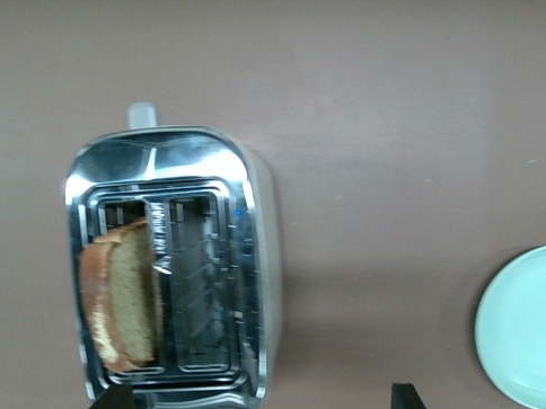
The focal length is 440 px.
- the bread camera range (cm): 31.4
- the bread measured length (cm): 10.3
